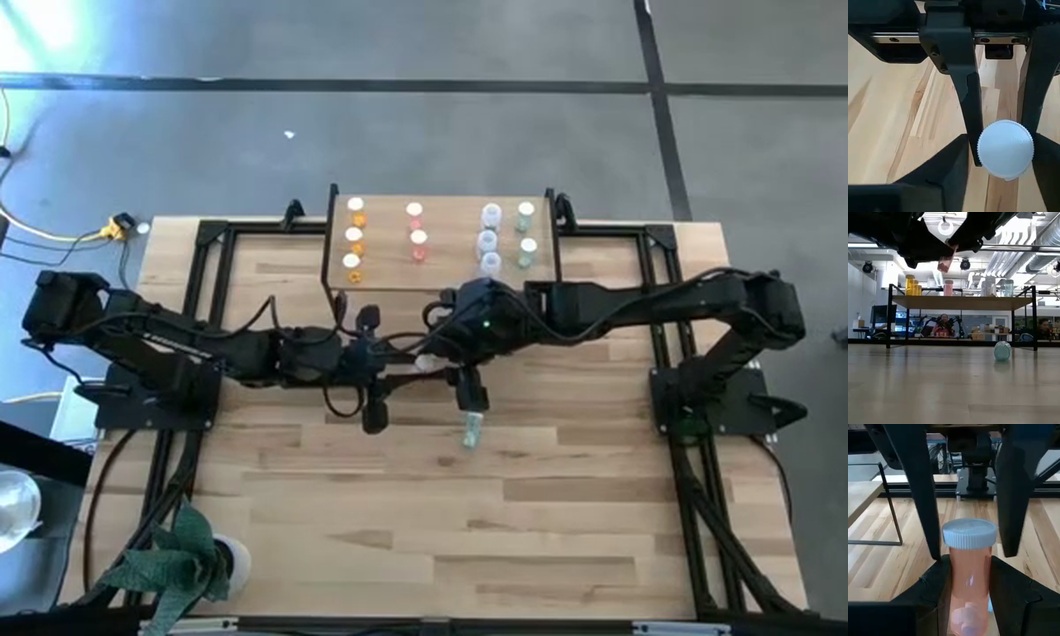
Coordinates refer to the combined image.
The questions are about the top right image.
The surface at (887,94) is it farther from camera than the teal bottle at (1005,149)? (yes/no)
Yes
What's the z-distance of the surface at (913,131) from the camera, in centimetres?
About 33.8 centimetres from the camera.
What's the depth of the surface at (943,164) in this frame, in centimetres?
That's 7.2 centimetres.
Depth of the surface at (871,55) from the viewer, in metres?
Maybe 0.427 metres.
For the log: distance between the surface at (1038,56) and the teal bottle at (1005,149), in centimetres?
I'd say 5.5 centimetres.
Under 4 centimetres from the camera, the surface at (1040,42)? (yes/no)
No
